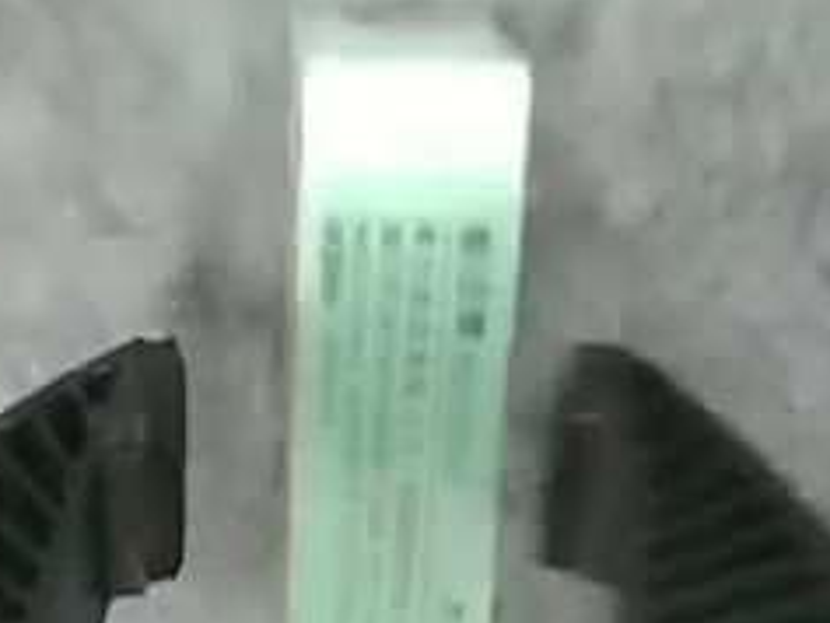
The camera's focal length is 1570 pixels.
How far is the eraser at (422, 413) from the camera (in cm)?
11.8
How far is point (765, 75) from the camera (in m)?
0.130
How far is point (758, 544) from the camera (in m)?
0.106
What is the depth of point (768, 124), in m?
0.131
